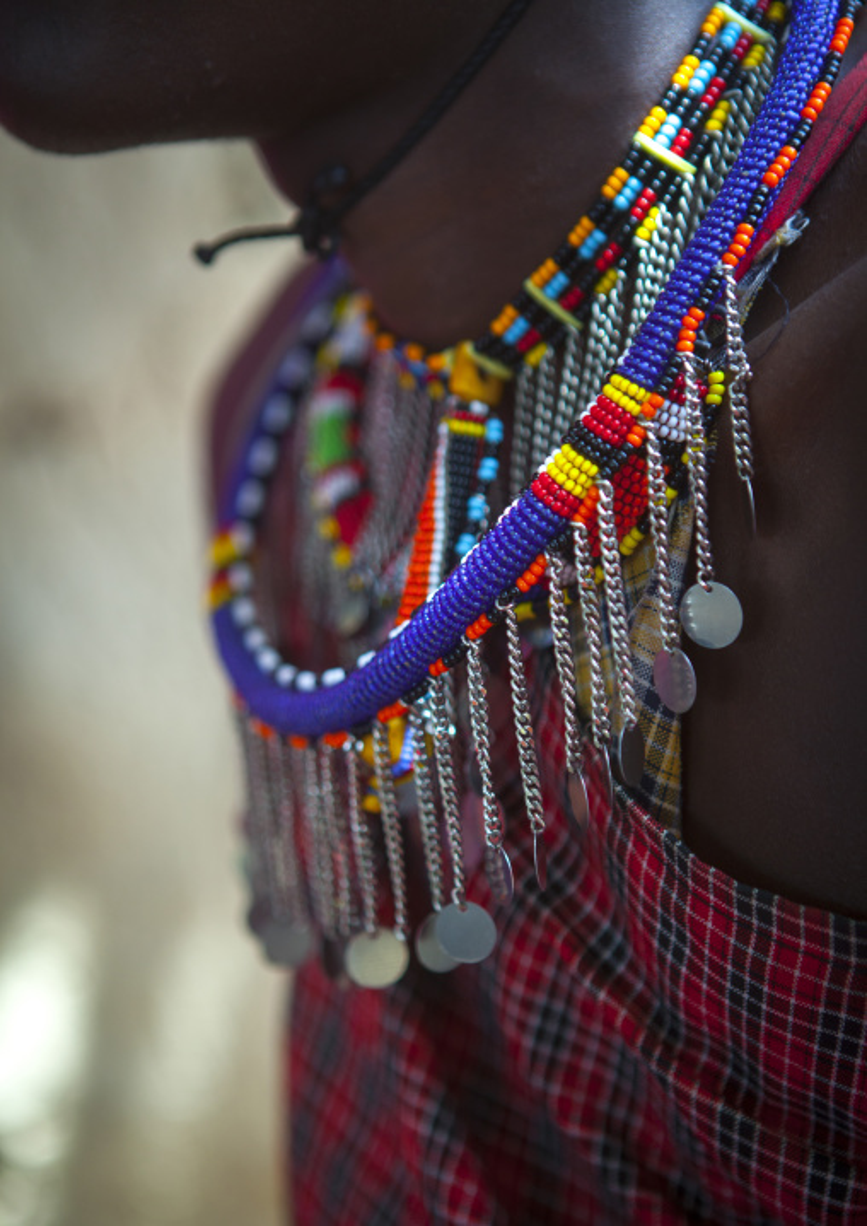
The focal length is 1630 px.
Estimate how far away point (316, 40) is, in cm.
36.0
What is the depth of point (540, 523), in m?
0.35
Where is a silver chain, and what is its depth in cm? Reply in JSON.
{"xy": [616, 605], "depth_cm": 35.2}
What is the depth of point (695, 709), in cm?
35.7
